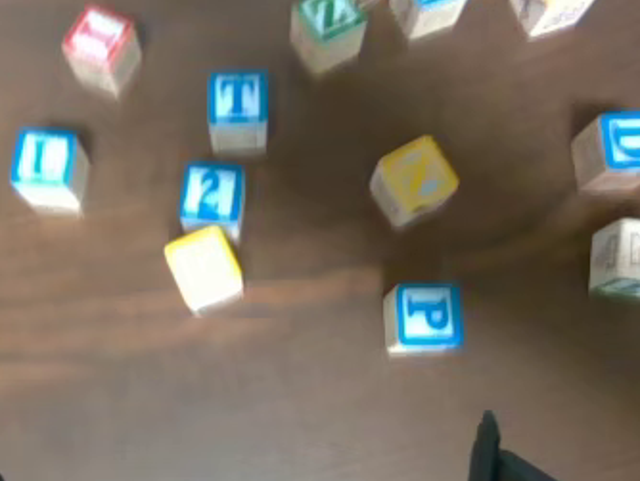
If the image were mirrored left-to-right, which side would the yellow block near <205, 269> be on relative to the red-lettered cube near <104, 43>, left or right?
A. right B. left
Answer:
B. left
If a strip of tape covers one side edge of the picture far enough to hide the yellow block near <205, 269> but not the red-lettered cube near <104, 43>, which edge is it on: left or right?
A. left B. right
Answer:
B. right
